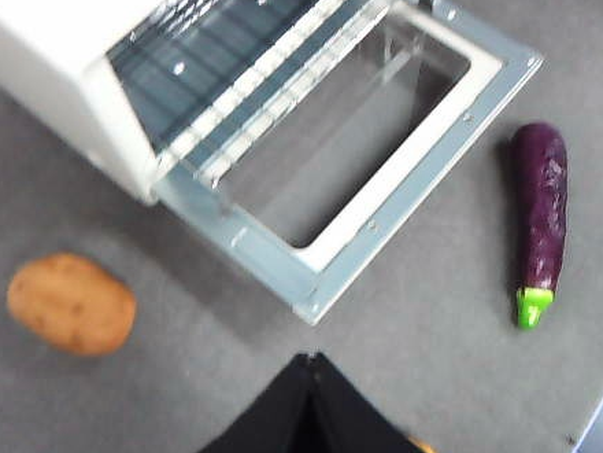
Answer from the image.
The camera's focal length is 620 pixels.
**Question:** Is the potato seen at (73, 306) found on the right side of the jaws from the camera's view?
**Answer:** no

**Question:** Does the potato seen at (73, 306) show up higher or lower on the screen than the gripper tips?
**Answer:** The potato seen at (73, 306) is higher in the picture.

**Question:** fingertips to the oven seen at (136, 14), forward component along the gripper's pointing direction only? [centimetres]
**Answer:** The oven seen at (136, 14) is 24.3 cm ahead.

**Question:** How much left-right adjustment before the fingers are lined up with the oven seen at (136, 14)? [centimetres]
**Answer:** Approximately 9.1 cm left.

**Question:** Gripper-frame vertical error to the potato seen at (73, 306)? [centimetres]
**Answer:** It's 11.8 cm down in the gripper's frame.

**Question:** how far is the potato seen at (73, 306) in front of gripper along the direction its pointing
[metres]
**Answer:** Around 0.285 m to go.

